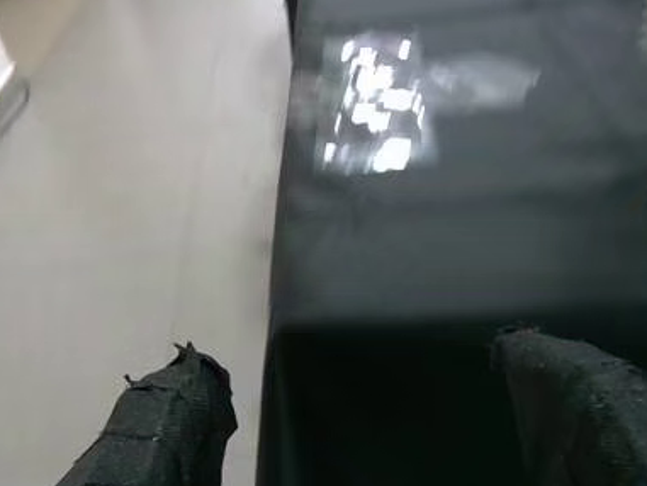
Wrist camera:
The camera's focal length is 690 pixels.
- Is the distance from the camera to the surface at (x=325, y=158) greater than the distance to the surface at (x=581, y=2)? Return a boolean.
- false
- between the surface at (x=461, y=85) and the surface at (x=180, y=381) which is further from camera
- The surface at (x=461, y=85) is further.
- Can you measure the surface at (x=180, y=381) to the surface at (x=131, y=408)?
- Best guess: 0.9 cm.
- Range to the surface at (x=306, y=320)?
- It's 22.9 cm away.
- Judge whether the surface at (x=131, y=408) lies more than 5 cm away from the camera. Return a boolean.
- true
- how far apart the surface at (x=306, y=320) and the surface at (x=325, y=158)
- Approximately 10.4 cm.
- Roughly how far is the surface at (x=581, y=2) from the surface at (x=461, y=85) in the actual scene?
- I'd say 12.1 cm.
